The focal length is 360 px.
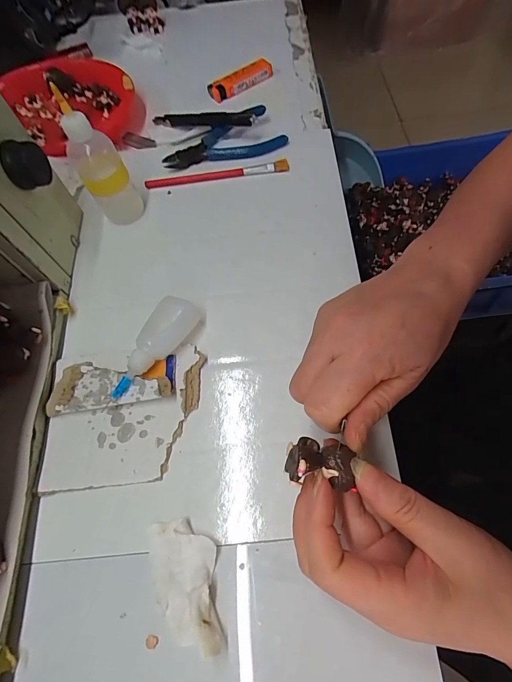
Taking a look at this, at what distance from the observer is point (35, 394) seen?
28.5cm

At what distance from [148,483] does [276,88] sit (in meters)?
0.450

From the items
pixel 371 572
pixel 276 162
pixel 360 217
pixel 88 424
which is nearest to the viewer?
pixel 371 572

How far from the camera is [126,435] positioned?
269 millimetres

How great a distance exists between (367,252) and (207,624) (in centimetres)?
66.3

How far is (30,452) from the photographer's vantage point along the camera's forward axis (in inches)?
10.37

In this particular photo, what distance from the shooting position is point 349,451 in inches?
7.16

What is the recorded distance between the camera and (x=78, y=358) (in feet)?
1.001

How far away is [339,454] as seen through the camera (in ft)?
0.590

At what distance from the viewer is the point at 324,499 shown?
16.7cm

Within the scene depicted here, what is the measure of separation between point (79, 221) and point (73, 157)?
2.57 inches

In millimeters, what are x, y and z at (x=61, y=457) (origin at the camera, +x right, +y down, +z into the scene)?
(-137, 85, 266)

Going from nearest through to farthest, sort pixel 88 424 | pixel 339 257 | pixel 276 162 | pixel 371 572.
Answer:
pixel 371 572
pixel 88 424
pixel 339 257
pixel 276 162

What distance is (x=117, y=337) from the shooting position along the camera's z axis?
1.031ft

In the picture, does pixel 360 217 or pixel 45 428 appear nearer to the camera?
pixel 45 428

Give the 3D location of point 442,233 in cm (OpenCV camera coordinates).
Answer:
(12.1, -6.9, 23.1)

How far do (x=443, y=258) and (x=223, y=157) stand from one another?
264 mm

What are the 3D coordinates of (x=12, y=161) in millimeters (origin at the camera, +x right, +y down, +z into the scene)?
(-169, -124, 290)

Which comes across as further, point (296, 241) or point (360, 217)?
point (360, 217)

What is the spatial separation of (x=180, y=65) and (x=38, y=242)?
333mm

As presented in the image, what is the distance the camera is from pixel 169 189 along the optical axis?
389mm

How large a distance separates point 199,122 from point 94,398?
1.034 feet

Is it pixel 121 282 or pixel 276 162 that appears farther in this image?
pixel 276 162
